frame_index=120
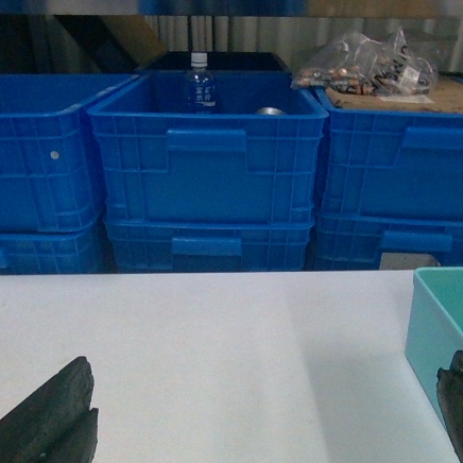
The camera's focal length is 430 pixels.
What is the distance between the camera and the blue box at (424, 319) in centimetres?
40.6
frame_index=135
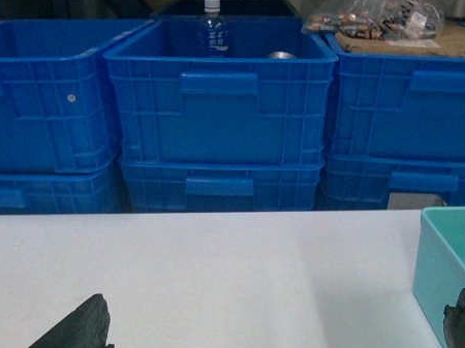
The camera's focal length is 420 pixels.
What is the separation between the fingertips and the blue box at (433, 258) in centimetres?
34.5
